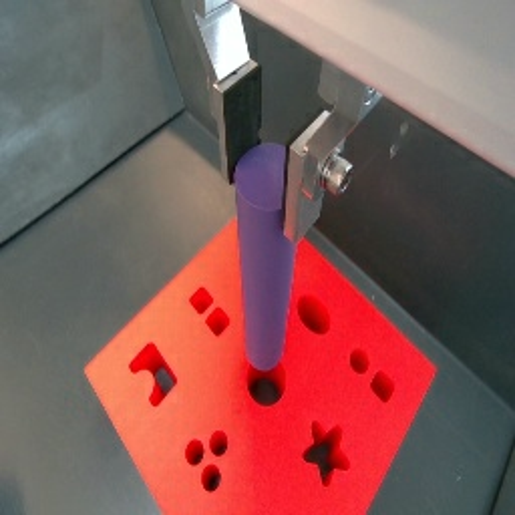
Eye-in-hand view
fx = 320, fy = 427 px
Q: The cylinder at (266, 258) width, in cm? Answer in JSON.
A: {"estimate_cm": 2.9}
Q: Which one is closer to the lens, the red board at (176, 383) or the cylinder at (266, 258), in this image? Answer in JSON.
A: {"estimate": "cylinder"}
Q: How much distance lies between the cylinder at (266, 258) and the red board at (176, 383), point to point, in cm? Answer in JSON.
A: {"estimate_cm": 18.4}
